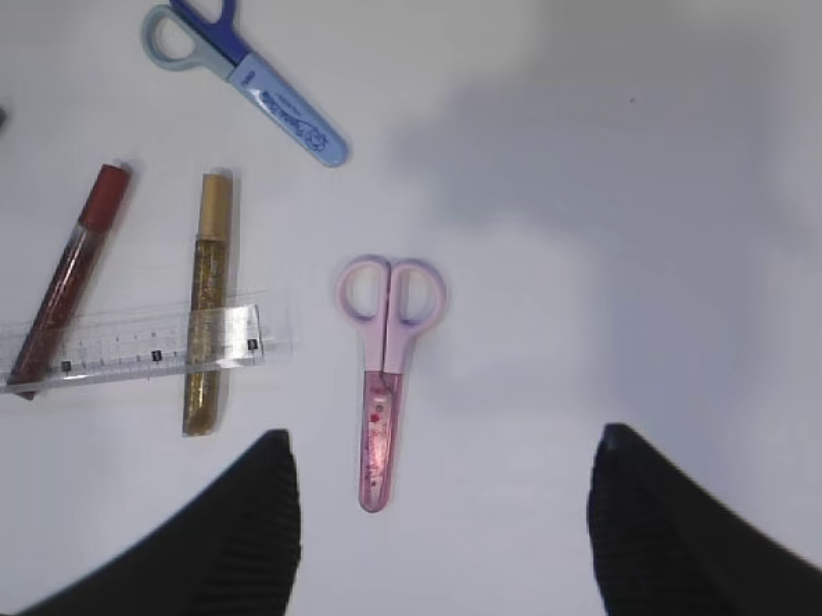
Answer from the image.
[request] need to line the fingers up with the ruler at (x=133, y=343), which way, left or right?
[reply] To line up with the ruler at (x=133, y=343), the gripper must shift left.
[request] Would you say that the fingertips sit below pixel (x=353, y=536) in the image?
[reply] No.
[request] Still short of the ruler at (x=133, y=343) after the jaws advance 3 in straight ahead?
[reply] yes
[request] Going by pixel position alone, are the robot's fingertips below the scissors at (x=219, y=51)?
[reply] Yes.
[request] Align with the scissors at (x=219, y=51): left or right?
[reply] Relative to the end effector, the scissors at (x=219, y=51) falls on the left.
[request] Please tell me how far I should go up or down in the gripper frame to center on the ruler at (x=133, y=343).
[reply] For the arm to point straight at the ruler at (x=133, y=343), its up/down shift in gripper coordinates is 0.089 m down.
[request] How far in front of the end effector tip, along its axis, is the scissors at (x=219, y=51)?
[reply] The forward distance from the fingertips along the approach axis to the scissors at (x=219, y=51) is 0.258 m.
